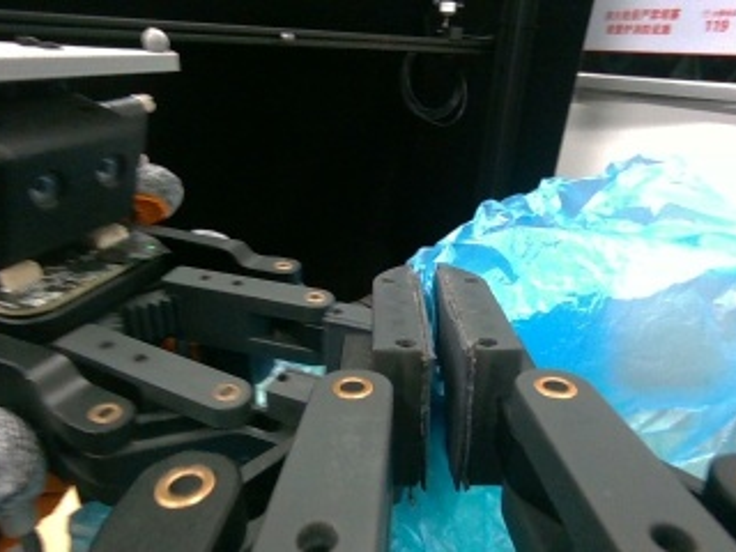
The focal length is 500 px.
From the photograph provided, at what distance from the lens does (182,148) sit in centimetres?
125.3

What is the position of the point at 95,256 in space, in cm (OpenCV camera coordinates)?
(-6.8, -0.5, 12.7)

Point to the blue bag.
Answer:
[679,311]

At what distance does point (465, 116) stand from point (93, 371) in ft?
5.47

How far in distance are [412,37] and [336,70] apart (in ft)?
0.74

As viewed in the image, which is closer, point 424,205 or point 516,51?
point 516,51

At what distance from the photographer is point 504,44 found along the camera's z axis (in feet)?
4.75

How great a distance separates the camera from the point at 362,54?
4.520ft

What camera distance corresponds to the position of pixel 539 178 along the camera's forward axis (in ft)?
5.06

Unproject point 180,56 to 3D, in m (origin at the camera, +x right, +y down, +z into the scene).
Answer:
(-0.431, -0.507, 1.160)

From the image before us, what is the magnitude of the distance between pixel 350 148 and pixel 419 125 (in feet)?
0.81

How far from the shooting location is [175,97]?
3.918 feet

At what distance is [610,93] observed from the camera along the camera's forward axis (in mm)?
1536

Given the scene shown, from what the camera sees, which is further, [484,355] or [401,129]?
[401,129]

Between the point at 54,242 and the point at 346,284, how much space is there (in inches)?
61.97

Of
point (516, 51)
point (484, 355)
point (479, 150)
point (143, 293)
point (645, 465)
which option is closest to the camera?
point (645, 465)

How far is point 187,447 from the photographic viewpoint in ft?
0.28

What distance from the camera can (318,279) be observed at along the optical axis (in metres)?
1.61
